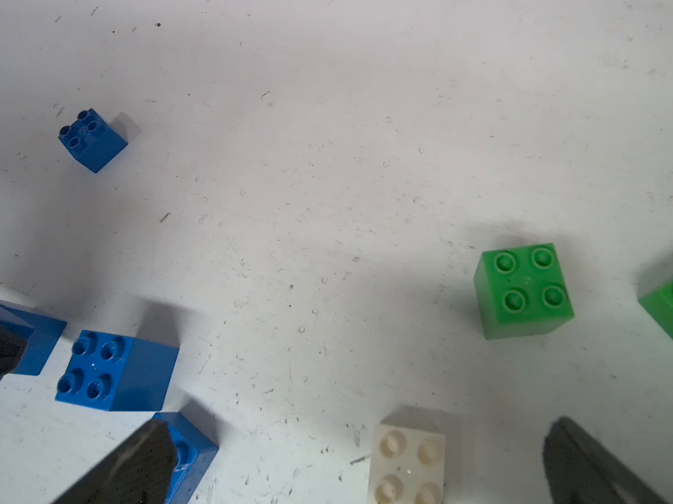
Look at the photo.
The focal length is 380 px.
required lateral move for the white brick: Right
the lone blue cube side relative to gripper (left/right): Left
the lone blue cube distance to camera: 0.275 m
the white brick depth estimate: 0.161 m
